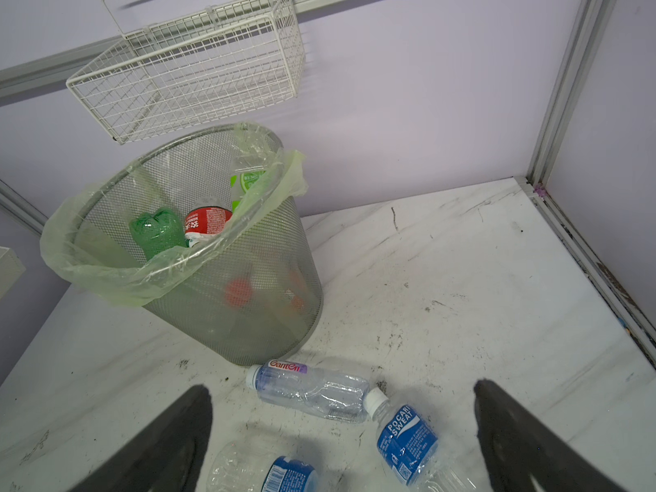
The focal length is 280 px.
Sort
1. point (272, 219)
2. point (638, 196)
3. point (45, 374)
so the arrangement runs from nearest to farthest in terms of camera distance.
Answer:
point (272, 219)
point (638, 196)
point (45, 374)

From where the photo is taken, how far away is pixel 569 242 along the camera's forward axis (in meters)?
0.488

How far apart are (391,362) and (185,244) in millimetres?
350

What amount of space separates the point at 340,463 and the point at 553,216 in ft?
1.861

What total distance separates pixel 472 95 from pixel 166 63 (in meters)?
0.542

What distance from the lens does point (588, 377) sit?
1.154 feet

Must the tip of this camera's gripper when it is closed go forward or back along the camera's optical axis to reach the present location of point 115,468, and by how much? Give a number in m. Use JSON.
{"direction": "back", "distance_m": 0.031}

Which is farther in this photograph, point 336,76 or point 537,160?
point 537,160

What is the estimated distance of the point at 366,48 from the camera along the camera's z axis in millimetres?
450

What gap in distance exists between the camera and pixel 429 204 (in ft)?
1.991

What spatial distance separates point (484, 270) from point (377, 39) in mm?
410

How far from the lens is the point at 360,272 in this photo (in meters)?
0.542

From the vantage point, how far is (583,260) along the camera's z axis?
0.460 metres

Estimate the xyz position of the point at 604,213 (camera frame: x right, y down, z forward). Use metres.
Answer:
(0.483, -0.053, 0.458)

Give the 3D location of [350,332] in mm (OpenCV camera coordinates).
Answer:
(40, 137, 472)

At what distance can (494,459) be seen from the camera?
0.269 ft

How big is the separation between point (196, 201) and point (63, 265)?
0.216 m

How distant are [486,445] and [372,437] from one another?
342 mm

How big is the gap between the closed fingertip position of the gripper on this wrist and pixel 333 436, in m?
0.353

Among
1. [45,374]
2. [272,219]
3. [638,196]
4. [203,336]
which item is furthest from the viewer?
[45,374]

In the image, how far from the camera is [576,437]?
0.321 meters

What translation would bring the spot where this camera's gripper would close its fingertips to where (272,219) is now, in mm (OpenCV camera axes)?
(-64, -76, 209)

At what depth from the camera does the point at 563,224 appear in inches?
21.01

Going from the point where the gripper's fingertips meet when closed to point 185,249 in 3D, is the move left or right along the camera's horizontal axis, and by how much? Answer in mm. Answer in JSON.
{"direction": "left", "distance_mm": 128}

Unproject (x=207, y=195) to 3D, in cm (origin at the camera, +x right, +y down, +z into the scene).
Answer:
(-20.0, -8.0, 46.5)

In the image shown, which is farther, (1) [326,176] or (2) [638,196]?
(1) [326,176]

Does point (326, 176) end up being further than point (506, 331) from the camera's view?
Yes
